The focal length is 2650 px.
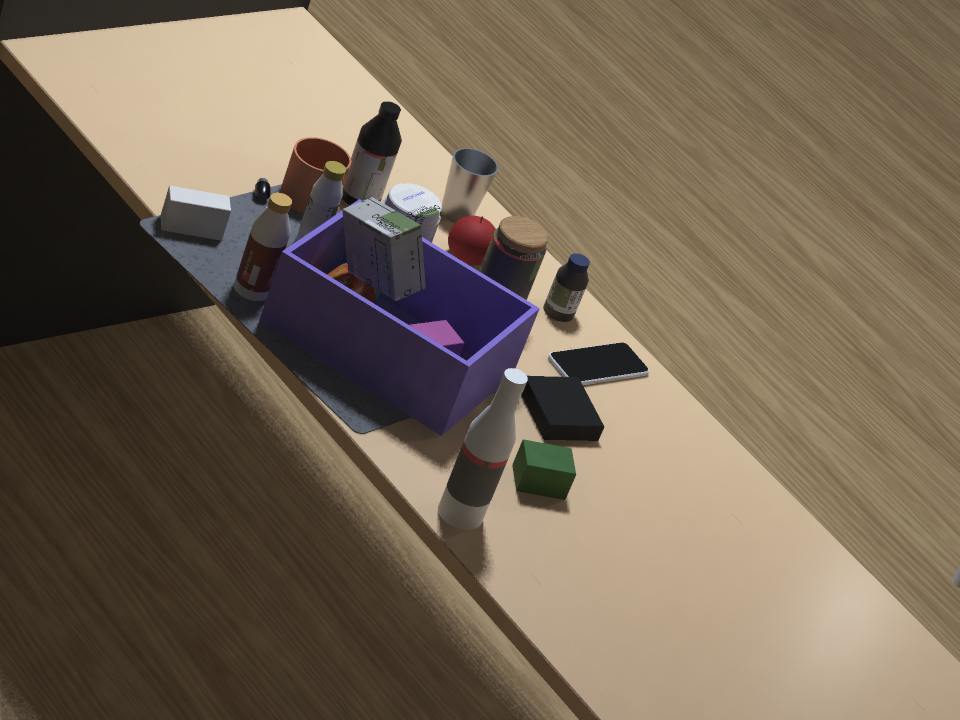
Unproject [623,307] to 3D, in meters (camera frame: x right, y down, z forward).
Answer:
(0.273, -0.100, 5.051)

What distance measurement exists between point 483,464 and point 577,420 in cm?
30.9

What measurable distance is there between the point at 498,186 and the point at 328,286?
1.789 m

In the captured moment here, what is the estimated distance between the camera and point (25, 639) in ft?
12.692

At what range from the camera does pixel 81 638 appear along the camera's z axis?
390.6 cm

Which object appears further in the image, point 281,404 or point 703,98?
point 703,98

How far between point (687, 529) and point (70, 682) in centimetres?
95.1

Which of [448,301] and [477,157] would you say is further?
[477,157]

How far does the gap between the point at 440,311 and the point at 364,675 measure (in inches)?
26.21

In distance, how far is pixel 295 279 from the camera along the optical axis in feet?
11.551

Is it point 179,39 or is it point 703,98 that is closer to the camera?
point 179,39

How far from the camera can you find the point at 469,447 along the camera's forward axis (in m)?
3.308

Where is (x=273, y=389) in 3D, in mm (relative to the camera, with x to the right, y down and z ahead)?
(-351, 50, 4516)

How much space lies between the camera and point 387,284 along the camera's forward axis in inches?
139.08

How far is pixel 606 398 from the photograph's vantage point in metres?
3.694

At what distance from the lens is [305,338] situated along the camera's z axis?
11.657ft

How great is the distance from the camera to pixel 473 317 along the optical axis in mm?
3646
